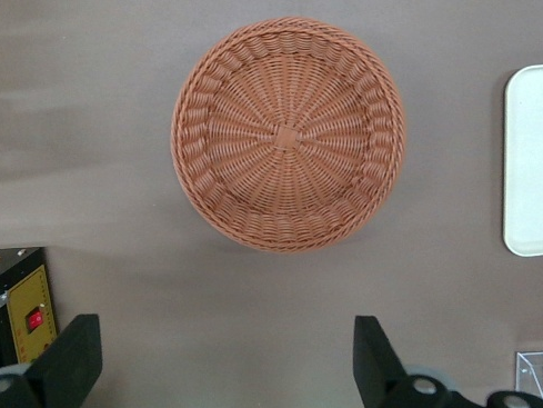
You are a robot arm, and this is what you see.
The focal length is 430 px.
Prompt: How wide must the gripper open to fit around the basket at (288, 130)? Use cm. A rough figure will do. Return JSON.
Response: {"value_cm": 29}

